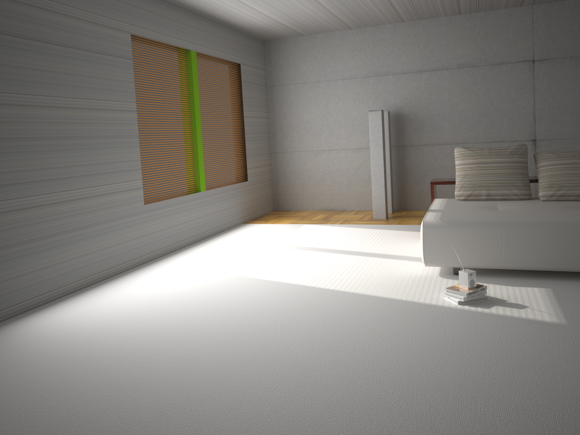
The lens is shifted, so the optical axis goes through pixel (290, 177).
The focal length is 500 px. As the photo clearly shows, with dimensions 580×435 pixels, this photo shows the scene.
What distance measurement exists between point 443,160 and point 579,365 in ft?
18.9

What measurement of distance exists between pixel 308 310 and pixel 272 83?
6.03 metres

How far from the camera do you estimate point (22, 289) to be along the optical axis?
4.19 metres

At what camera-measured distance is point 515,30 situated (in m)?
7.73

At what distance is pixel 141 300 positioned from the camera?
4.36 m

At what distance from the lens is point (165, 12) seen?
6232 mm

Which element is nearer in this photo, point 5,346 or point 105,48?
point 5,346

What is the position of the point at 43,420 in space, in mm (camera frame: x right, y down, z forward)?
(-1225, 1210, 2492)

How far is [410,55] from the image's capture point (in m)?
8.31

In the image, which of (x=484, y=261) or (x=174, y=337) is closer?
(x=174, y=337)

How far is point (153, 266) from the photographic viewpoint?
5565 mm

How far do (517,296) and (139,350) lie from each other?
9.34 feet

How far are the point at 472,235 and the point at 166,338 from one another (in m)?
2.71

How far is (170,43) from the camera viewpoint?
6.32 meters

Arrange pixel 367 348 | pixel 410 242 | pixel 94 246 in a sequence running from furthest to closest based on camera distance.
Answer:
1. pixel 410 242
2. pixel 94 246
3. pixel 367 348

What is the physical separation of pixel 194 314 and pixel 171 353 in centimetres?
71

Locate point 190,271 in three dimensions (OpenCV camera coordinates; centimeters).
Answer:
(-105, 99, 525)

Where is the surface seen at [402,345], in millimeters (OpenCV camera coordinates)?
(703, 1052, 3129)

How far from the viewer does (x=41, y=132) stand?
14.5 feet

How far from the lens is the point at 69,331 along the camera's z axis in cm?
371

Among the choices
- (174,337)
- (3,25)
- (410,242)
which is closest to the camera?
(174,337)

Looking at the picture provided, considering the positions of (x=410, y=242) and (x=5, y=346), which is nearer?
(x=5, y=346)

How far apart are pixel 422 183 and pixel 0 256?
6371 millimetres
